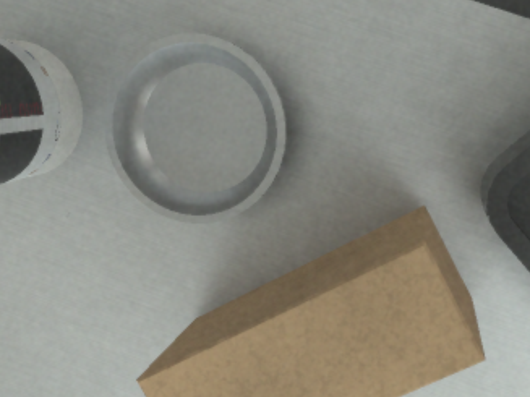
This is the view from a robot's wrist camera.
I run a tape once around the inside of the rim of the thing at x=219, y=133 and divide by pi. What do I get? 2.0 inches
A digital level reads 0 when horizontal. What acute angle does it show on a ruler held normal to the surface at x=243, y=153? 90°
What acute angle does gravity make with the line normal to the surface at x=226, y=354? 0°
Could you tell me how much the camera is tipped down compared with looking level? 75°
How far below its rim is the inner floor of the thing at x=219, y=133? 0.4 inches
